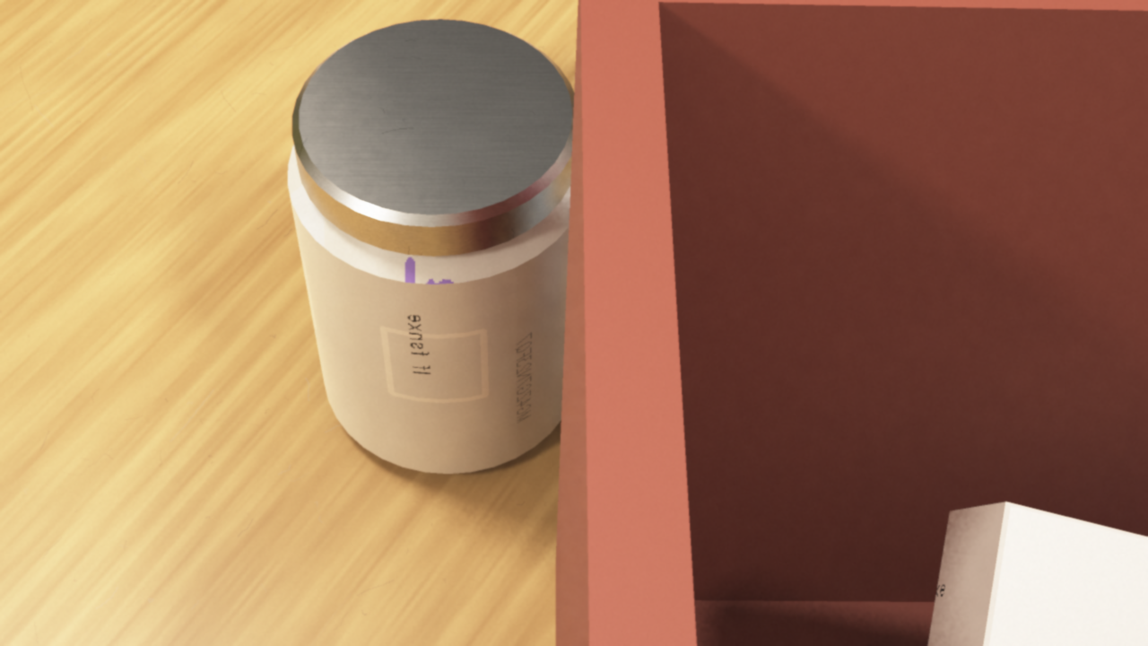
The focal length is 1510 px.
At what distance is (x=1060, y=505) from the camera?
1.248ft

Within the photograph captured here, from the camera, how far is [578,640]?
0.22 meters

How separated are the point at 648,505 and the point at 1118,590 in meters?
0.15

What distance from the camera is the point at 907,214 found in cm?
29.0

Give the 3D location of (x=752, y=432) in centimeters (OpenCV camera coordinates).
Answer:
(4.2, 2.6, 35.2)

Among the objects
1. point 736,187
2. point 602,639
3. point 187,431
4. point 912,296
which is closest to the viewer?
point 602,639

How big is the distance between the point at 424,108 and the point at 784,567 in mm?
155

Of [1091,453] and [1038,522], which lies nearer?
[1038,522]

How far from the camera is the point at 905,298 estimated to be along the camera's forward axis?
1.021ft

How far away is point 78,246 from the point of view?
0.49m

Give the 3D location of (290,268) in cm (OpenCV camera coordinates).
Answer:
(-9.3, -1.8, 49.2)

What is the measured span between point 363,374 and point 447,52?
0.296ft

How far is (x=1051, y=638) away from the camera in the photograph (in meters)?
0.29

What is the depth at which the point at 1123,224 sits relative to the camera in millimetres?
293

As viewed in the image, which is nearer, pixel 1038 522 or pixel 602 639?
pixel 602 639

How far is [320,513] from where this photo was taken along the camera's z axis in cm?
43.8

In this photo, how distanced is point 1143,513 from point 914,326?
0.357ft
